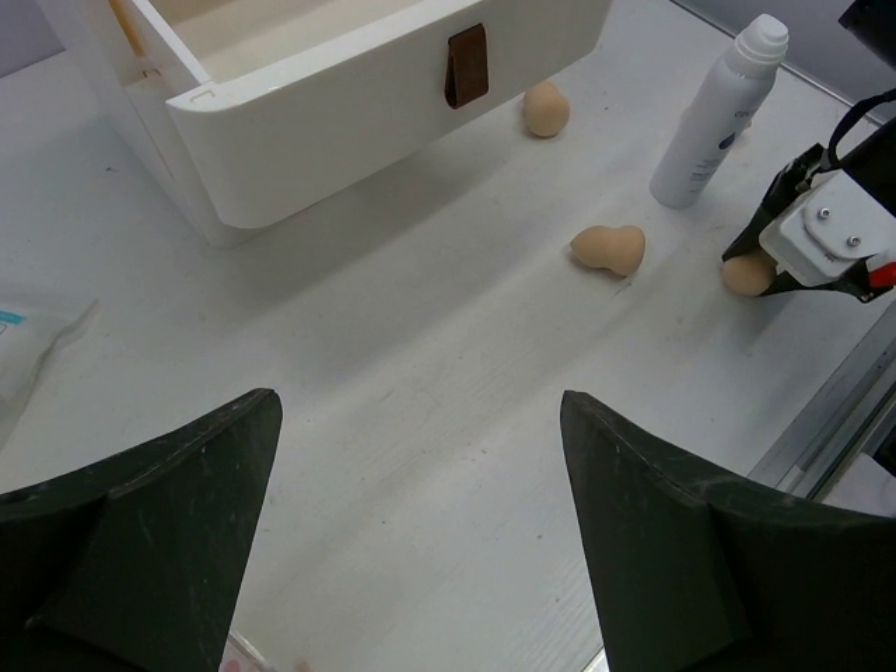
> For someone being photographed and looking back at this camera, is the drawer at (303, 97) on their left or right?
Right
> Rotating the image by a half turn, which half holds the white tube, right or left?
Left
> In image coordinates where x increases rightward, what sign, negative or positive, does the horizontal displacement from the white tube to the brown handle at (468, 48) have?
Negative
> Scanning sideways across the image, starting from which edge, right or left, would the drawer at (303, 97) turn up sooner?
Left
